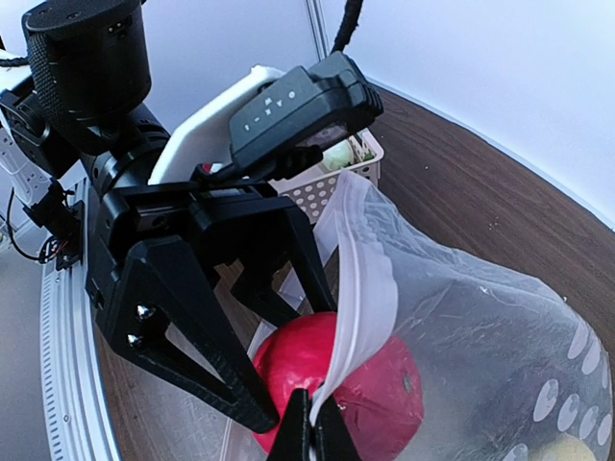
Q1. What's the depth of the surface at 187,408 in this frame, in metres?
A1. The surface at 187,408 has a depth from the camera of 0.309 metres.

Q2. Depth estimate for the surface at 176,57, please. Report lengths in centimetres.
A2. The depth of the surface at 176,57 is 64.9 centimetres.

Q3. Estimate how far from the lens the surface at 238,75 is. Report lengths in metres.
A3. Along the camera's viewing axis, the surface at 238,75 is 0.760 metres out.

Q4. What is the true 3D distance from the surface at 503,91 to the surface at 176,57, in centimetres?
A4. The segment joining the surface at 503,91 and the surface at 176,57 has a length of 69.0 centimetres.

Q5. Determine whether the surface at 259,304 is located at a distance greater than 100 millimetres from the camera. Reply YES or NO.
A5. YES

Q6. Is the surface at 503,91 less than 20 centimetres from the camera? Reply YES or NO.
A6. NO

